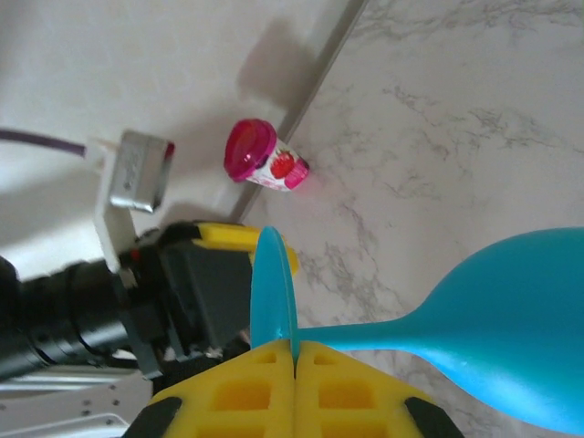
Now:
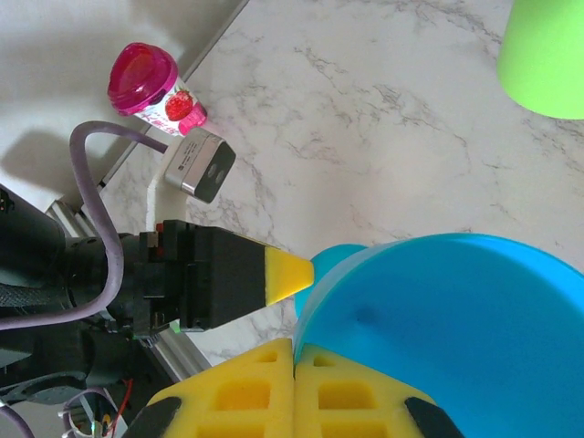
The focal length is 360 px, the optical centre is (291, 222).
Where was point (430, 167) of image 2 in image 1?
[547, 191]
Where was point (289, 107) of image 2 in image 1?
[383, 148]
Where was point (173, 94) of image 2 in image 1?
[275, 156]
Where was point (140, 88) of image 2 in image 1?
[248, 157]
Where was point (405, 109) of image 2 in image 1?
[509, 129]
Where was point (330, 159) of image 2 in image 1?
[430, 195]
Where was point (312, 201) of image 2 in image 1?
[415, 241]
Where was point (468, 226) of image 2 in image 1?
out of view
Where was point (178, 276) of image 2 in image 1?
moved
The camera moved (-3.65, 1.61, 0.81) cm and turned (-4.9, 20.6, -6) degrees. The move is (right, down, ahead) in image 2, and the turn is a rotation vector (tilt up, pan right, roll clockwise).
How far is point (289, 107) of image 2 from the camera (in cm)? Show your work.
In image 1: (383, 148)
Lens distortion: small
Without the rotation = (383, 148) rotated by (4.9, -20.6, 6) degrees = (261, 121)
Parallax in x = 261 - 289 = -28 px
Pixels from centre = 261 - 291 = -30 px
Depth = (focal length · move right - pixels from centre · move ahead) / parallax = (360 · (-3.65) - (-30) · 0.81) / (-28) = (-1314 - (-24.3)) / (-28) = -1289.7 / (-28) = 46.1 cm
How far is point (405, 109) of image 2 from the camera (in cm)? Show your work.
In image 1: (509, 129)
Lens distortion: small
Without the rotation = (509, 129) rotated by (4.9, -20.6, 6) degrees = (370, 125)
Parallax in x = 370 - 405 = -35 px
Pixels from centre = 370 - 291 = 79 px
Depth = (focal length · move right - pixels from centre · move ahead) / parallax = (360 · (-3.65) - 79 · 0.81) / (-35) = (-1314 - 63.99) / (-35) = -1377.99 / (-35) = 39.4 cm
